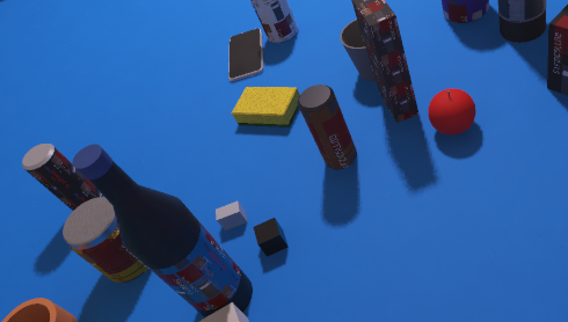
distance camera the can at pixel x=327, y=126 The depth is 29.3 inches.
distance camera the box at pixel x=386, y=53 The depth is 29.1 inches.
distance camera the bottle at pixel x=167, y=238 The depth is 23.0 inches.
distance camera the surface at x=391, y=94 The depth is 31.1 inches.
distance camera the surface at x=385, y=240 The depth is 27.7 inches.
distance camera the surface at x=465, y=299 The depth is 24.0 inches.
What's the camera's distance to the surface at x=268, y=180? The depth is 33.7 inches.
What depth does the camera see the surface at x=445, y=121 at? Close to 29.1 inches.
